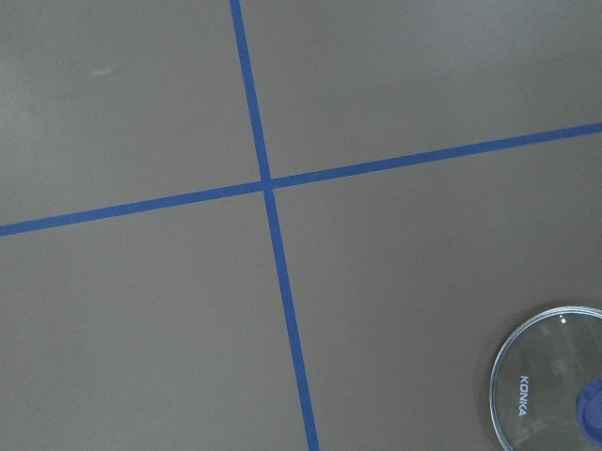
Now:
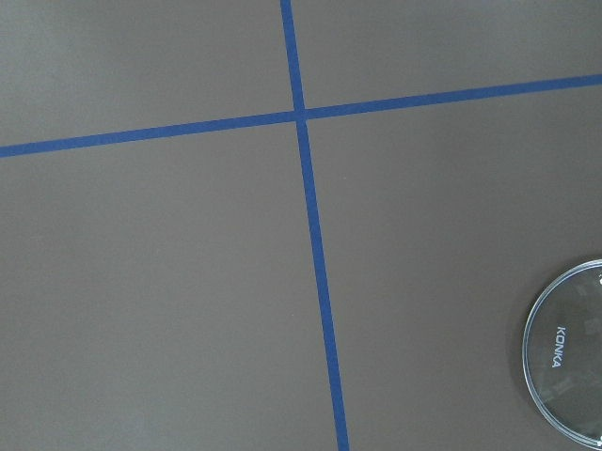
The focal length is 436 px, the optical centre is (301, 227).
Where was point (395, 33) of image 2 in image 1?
[352, 104]
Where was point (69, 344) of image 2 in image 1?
[51, 419]
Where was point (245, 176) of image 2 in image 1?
[217, 245]
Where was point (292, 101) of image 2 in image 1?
[258, 172]
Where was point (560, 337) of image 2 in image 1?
[523, 386]
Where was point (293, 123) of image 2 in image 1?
[261, 193]
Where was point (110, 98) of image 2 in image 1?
[85, 177]
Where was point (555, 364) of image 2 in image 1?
[521, 412]
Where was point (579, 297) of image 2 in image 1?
[540, 343]
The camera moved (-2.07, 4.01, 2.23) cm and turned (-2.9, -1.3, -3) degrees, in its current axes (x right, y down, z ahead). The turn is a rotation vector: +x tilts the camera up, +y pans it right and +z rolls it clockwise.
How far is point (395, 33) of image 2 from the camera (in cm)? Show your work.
In image 1: (352, 104)
Lens distortion: small
Without the rotation = (352, 104) rotated by (2.9, 1.3, 3) degrees = (370, 83)
Shift in y = 83 - 33 = 50 px
Pixels from centre = 83 - 227 = -144 px
Depth = (focal length * move down - pixels from centre * move ahead) / shift = (436 * 4.01 - (-144) * 2.23) / 50 = (1748.36 - (-321.12)) / 50 = 2069.48 / 50 = 41.4 cm
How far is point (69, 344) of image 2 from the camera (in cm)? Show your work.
In image 1: (51, 419)
Lens distortion: small
Without the rotation = (51, 419) rotated by (2.9, 1.3, 3) degrees = (60, 378)
Shift in y = 378 - 344 = 34 px
Pixels from centre = 378 - 227 = 151 px
Depth = (focal length * move down - pixels from centre * move ahead) / shift = (436 * 4.01 - 151 * 2.23) / 34 = (1748.36 - 336.73) / 34 = 1411.63 / 34 = 41.5 cm
